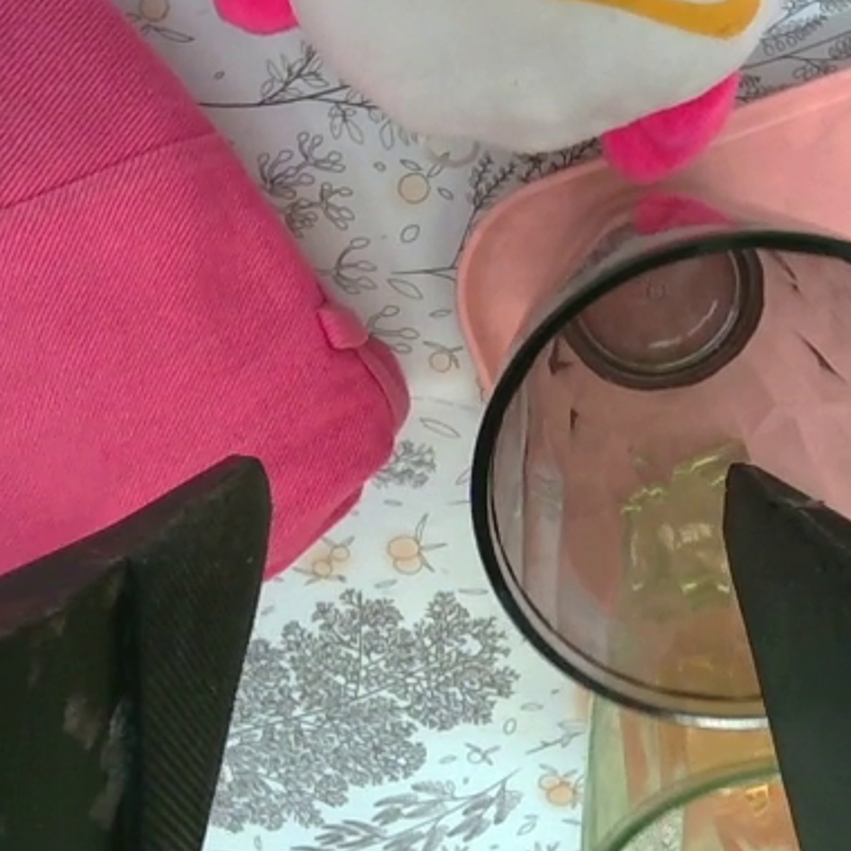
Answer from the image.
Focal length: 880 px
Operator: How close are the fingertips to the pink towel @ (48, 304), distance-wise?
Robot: Close to 128 millimeters.
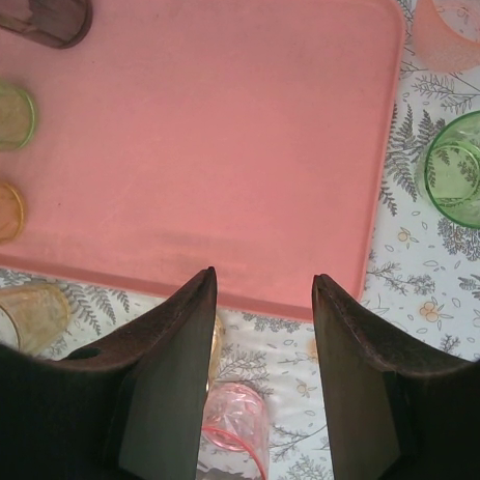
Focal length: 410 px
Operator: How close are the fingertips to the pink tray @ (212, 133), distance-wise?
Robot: Close to 225 millimeters.
